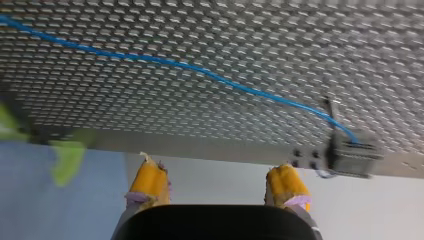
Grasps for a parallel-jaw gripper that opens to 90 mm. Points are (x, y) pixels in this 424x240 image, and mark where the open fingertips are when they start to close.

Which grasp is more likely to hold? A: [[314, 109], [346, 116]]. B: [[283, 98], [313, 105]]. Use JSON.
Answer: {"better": "A", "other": "too_narrow"}

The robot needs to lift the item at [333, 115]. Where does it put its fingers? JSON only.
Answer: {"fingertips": [[287, 111], [298, 91]]}

